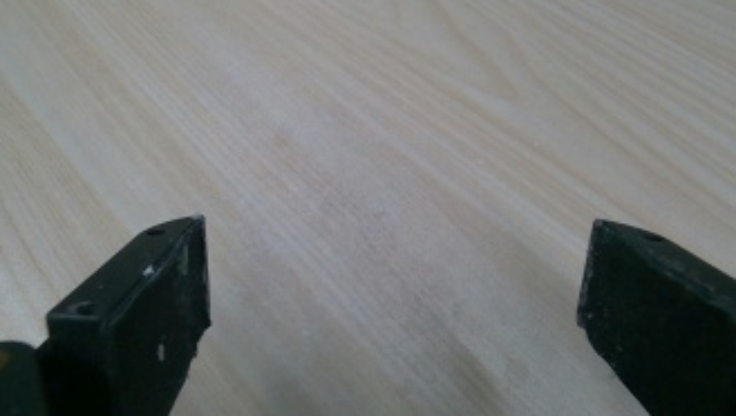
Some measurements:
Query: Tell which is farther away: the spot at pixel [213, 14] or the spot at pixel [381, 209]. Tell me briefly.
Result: The spot at pixel [213, 14] sits farther back.
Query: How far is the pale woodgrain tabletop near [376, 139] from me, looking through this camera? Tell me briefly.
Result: Estimated at 0.164 m.
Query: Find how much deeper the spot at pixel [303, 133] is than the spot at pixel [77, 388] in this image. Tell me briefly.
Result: It's 0.100 m farther away.
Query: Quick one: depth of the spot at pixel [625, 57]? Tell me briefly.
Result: Maybe 0.199 m.
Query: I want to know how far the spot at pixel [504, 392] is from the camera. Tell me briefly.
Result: I'd say 0.130 m.
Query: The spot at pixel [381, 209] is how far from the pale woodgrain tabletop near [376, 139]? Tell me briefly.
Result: It's about 0.026 m.
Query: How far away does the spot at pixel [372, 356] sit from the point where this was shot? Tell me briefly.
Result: It's roughly 0.129 m from the lens.
